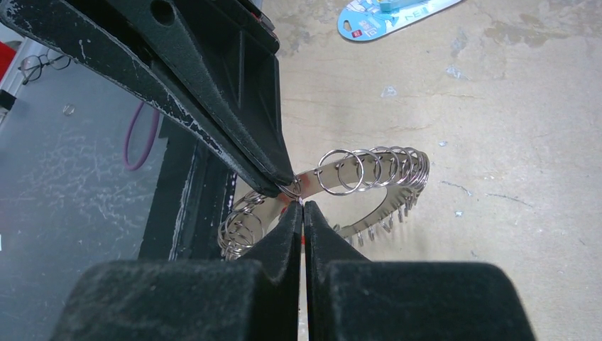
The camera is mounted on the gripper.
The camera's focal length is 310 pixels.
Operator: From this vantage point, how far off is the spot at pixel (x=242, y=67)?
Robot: 14.4 cm.
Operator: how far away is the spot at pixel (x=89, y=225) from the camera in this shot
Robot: 39.3 cm.
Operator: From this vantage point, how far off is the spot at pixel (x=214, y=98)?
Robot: 12.2 cm.
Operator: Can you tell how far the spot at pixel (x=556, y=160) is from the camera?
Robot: 26.2 cm.
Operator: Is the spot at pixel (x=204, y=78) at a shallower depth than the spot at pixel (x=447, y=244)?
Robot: Yes.
